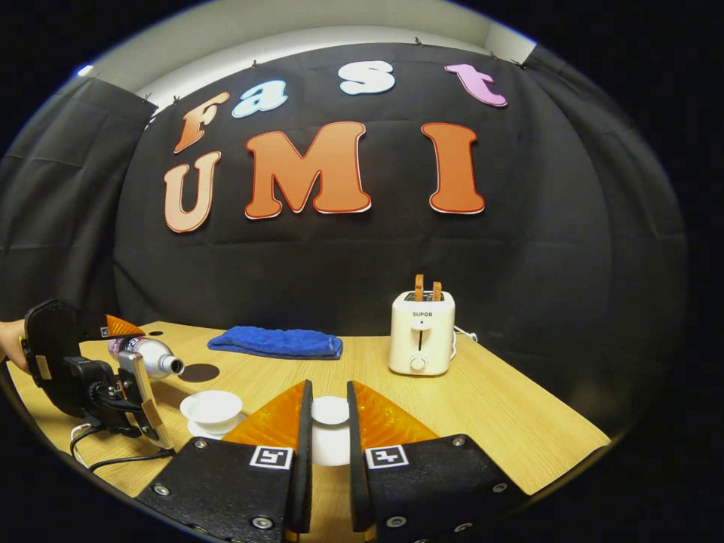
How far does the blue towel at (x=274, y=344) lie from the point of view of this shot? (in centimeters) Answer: 54.5 centimetres
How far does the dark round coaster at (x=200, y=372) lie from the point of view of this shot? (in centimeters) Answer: 38.4 centimetres
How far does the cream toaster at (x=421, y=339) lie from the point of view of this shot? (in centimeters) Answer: 40.2 centimetres
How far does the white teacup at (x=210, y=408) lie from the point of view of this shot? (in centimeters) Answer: 20.1 centimetres
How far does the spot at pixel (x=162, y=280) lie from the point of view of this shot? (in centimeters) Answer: 66.6 centimetres
